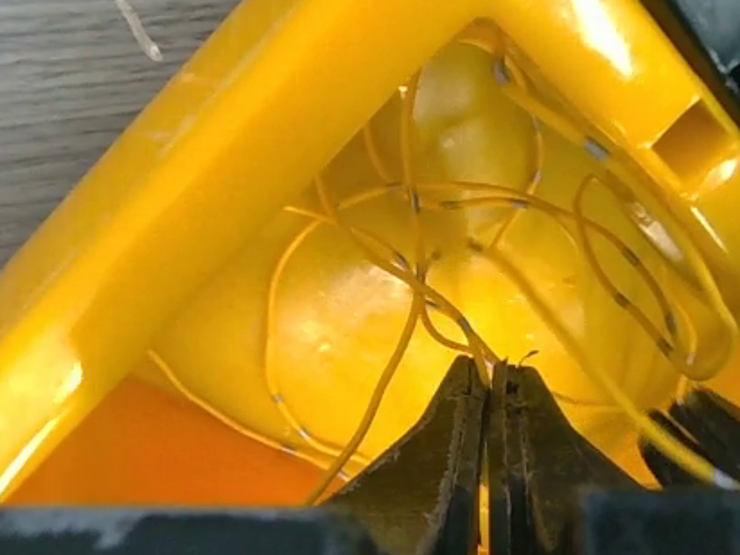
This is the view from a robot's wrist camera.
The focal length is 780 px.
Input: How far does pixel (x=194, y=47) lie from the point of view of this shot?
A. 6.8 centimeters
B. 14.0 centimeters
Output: B.
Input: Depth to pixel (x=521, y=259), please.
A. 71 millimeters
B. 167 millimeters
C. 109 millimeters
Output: B.
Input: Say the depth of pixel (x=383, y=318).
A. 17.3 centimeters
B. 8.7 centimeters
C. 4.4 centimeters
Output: A.
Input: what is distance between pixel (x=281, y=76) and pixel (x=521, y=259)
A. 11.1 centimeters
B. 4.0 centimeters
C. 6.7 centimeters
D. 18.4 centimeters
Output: A.
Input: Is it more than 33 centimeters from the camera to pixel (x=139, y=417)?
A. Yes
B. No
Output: B.
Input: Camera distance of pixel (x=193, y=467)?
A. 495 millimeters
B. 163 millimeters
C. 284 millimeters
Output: B.
